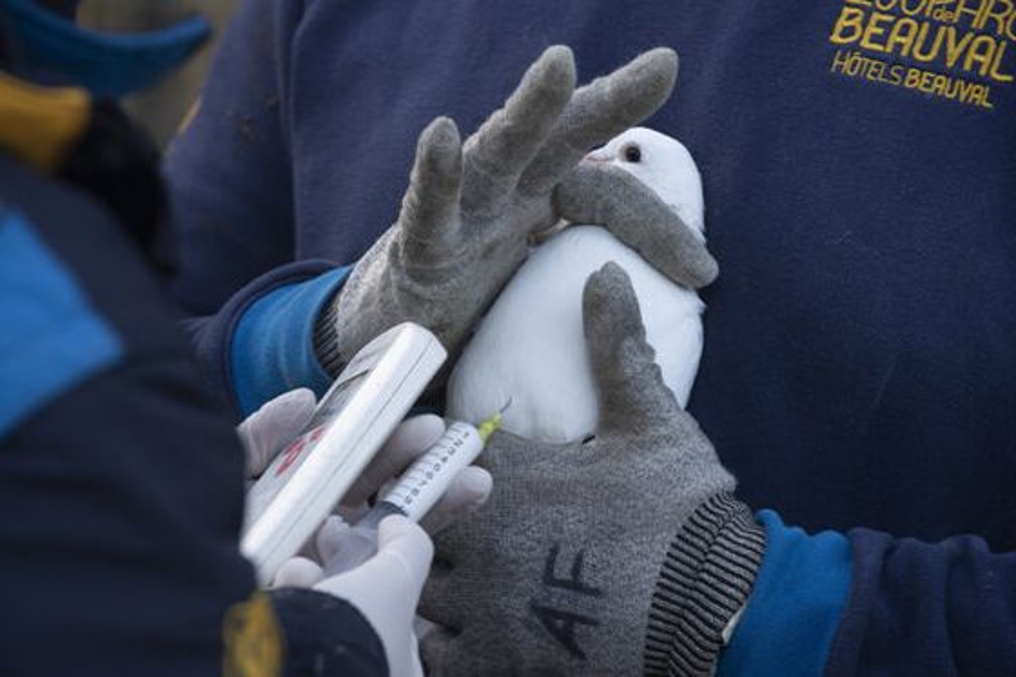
depth at the gray knit glove seen at (508, 204) (centimetres) = 103.3
the syringe seen at (414, 490) depth (centimetres) = 97.2
the blue jacket cuff seen at (791, 603) camera range (centimetres) = 100.1
the point at (534, 496) distance from lens (centimetres) = 101.6
